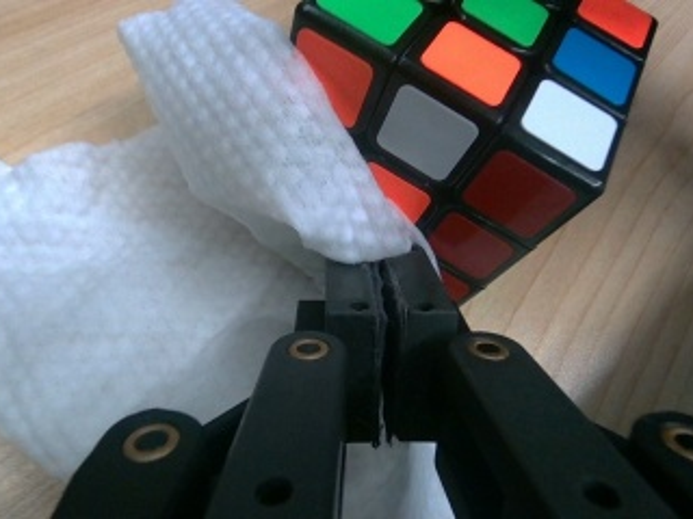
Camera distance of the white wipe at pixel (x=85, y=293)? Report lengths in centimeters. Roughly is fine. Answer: 9 centimeters
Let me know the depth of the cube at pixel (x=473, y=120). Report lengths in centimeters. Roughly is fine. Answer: 7 centimeters
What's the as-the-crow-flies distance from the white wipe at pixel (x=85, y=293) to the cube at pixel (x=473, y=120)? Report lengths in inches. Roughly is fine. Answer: 3 inches
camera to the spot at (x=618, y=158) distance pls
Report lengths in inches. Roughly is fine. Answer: 7 inches
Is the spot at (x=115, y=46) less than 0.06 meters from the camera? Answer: No
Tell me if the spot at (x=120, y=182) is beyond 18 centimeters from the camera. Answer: No
